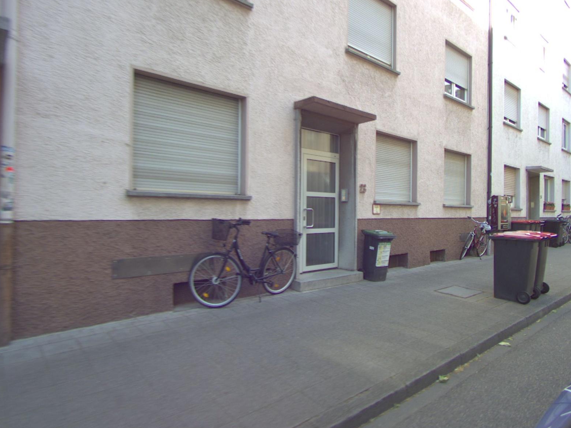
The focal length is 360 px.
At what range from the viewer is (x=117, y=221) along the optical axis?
4182 mm

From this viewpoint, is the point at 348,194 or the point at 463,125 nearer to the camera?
the point at 348,194

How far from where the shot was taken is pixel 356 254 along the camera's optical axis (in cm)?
683

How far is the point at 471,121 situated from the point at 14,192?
10548 millimetres

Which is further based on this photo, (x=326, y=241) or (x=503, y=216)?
(x=503, y=216)

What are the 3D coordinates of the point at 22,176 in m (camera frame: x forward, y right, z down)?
(3.63, -2.64, -0.37)

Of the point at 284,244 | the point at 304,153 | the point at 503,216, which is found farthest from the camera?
the point at 503,216

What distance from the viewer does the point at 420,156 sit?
8.45m

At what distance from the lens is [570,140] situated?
1771 cm

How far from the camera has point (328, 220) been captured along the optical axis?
7.32 m

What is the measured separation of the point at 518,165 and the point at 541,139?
2.46 meters

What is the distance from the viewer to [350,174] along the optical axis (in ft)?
22.7

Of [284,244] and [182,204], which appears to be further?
[284,244]

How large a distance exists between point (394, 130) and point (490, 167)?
5.10 metres

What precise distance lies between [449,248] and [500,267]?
362 centimetres

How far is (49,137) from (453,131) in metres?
9.06

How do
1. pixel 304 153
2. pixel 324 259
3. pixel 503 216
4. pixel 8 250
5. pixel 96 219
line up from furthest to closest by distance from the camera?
pixel 503 216, pixel 324 259, pixel 304 153, pixel 96 219, pixel 8 250

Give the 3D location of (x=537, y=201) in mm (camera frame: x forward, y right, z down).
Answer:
(14298, 9951, -474)

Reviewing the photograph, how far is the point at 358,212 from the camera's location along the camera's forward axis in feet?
22.7

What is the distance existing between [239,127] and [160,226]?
187 cm

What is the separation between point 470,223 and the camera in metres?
10.2

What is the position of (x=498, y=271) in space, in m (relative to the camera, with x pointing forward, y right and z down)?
(5.99, 3.50, 0.92)

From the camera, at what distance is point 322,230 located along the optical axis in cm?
671
